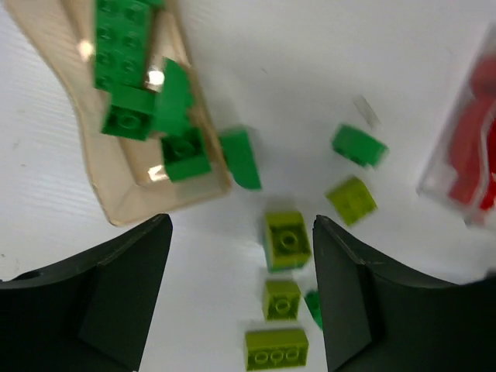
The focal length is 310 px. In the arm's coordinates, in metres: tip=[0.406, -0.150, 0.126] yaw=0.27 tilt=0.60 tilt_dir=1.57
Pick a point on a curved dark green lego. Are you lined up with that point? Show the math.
Curved dark green lego: pixel (235, 139)
Going straight down, the gripper lands at: (218, 169)
Gap right in the picture ≈ 0.010 m
Gap up in the picture ≈ 0.029 m
Picture right, in the arm's axes = (cos(yaw), sin(yaw)) = (cos(0.27), sin(0.27)) = (0.964, 0.267)
Picture up, in the arm's axes = (-sin(yaw), cos(yaw)) = (-0.267, 0.964)
Move = gap right × picture right + gap up × picture up = 0.010 × (0.964, 0.267) + 0.029 × (-0.267, 0.964) = (0.002, 0.031) m
New position = tip + move = (0.406, -0.150) + (0.002, 0.031) = (0.408, -0.119) m
Distance to move = √(0.002² + 0.031²) = 0.031 m
Lined up (within 0.02 m)? 0.031 ≥ 0.02, so no
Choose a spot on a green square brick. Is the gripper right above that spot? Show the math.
Green square brick: pixel (281, 294)
Going straight down, the gripper lands at: (218, 169)
Gap right in the picture ≈ 0.054 m
Gap up in the picture ≈ -0.117 m
Picture right, in the arm's axes = (cos(yaw), sin(yaw)) = (cos(0.27), sin(0.27)) = (0.964, 0.267)
Picture up, in the arm's axes = (-sin(yaw), cos(yaw)) = (-0.267, 0.964)
Move = gap right × picture right + gap up × picture up = 0.054 × (0.964, 0.267) + (-0.117) × (-0.267, 0.964) = (0.083, -0.098) m
New position = tip + move = (0.406, -0.150) + (0.083, -0.098) = (0.489, -0.248) m
Distance to move = √(0.083² + (-0.098)²) = 0.128 m
Lined up (within 0.02 m)? 0.128 ≥ 0.02, so no
